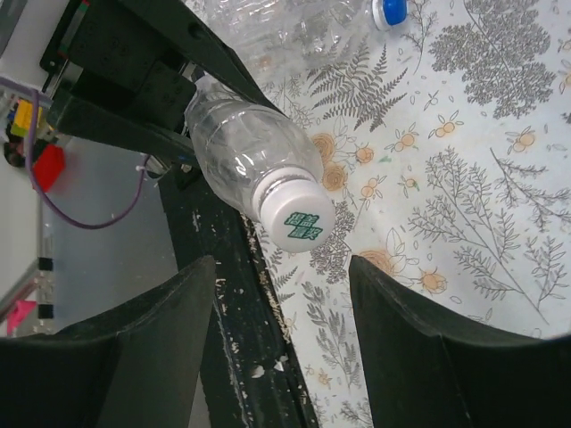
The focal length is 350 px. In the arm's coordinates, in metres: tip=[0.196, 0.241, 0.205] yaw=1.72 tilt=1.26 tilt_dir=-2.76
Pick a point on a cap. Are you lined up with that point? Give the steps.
Cap: pixel (299, 219)
Where the gripper would land, going straight down: (413, 296)
Gap right in the image ≈ 0.012 m, ignoring height (the point only appears left of the landing spot because of the viewpoint)
Gap up in the image ≈ 0.015 m
Image right, in the arm's axes = (cos(yaw), sin(yaw)) = (cos(1.72), sin(1.72)) = (-0.149, 0.989)
Image up, in the arm's axes = (-sin(yaw), cos(yaw)) = (-0.989, -0.149)
Move = gap right × image right + gap up × image up = 0.012 × (-0.149, 0.989) + 0.015 × (-0.989, -0.149) = (-0.017, 0.010) m
Goal = tip + move = (0.196, 0.241) + (-0.017, 0.010) = (0.179, 0.251) m
Length of the move = √((-0.017)² + 0.010²) = 0.01972 m
Lined up (within 0.02 m)? 0.01972 < 0.02, so yes
